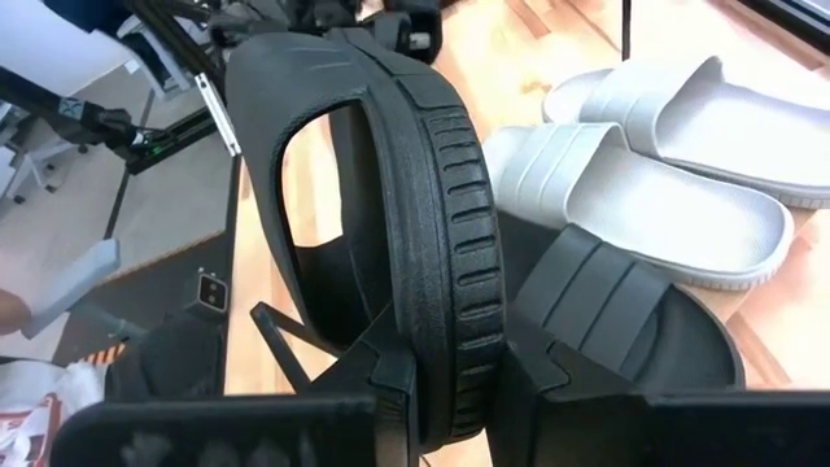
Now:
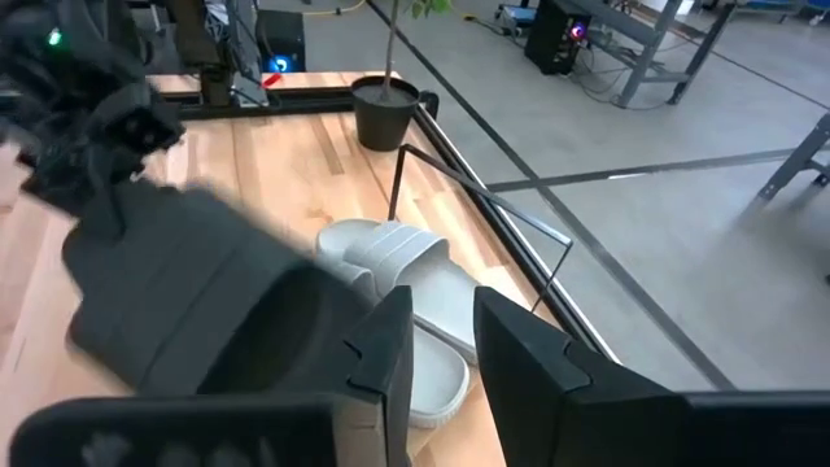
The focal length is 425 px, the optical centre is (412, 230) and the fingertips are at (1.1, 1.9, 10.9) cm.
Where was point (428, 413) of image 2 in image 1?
[736, 272]
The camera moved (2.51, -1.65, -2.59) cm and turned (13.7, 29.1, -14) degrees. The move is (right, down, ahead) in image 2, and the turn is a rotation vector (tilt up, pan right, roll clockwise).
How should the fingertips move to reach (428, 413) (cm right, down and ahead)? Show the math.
Match in image 1: (736, 272)
Lens distortion: small, but the point shifts too little to triangulate reliably
Estimated depth ~ 34.4 cm
Right of the camera = (x - centre x) * depth / focal length = (428 - 412) * 34.4 / 425 = 1.3 cm
Down from the camera = (y - centre y) * depth / focal length = (413 - 230) * 34.4 / 425 = 14.8 cm
Offset = (right, down, depth) - fingertips = (1.3, 14.8, 34.4) - (1.1, 1.9, 10.9) = (0.2, 12.9, 23.5) cm
Between the fingers? no
